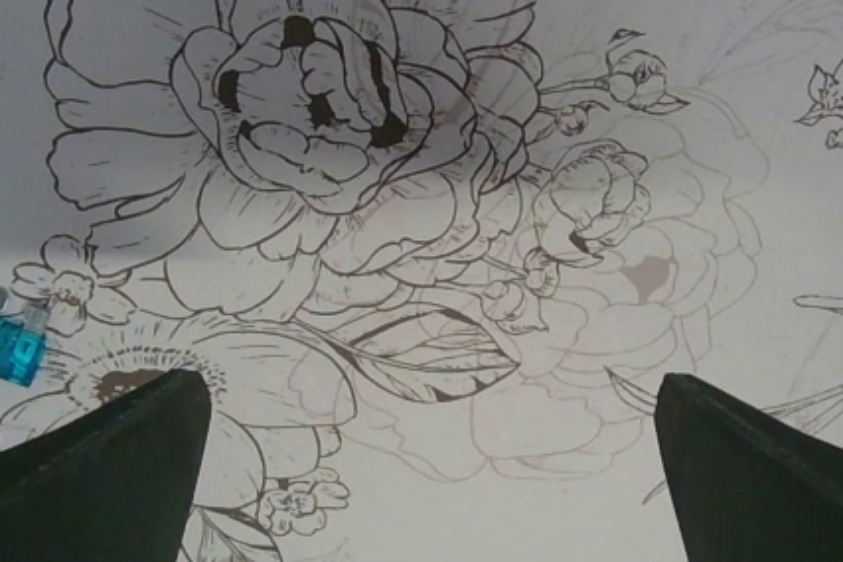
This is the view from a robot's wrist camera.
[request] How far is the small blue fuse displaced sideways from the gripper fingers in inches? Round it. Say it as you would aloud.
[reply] Four inches to the left.
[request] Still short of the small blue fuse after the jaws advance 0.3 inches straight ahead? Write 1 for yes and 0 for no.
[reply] 1
